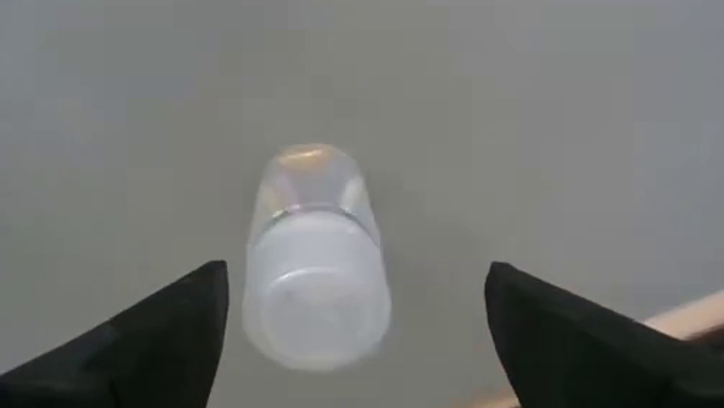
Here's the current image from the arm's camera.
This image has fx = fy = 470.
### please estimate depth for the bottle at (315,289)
3.9 inches

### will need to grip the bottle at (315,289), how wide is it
1.2 inches

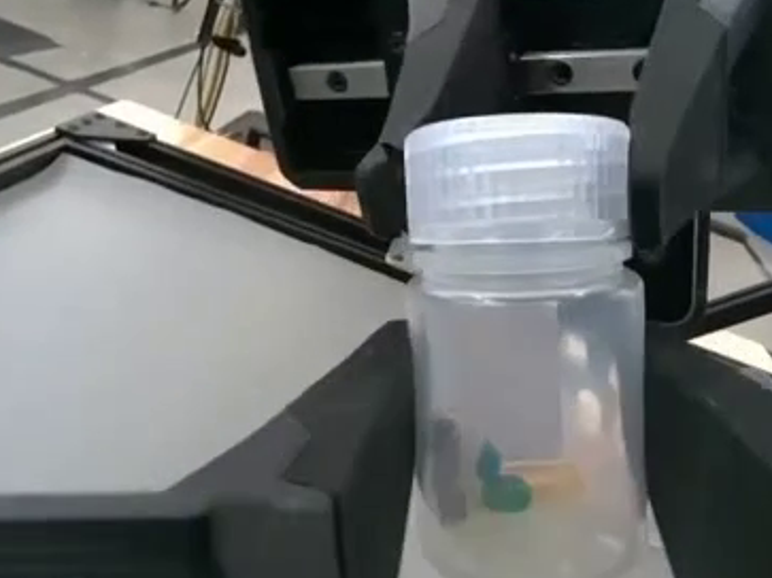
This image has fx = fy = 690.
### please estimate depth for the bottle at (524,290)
3.5 inches

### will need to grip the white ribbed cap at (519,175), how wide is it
0.6 inches

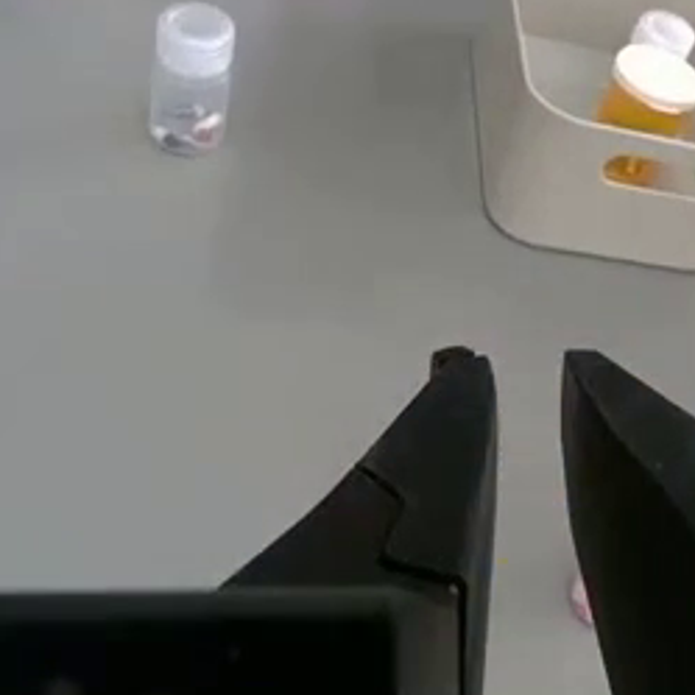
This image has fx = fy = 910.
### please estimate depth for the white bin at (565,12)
21.5 inches

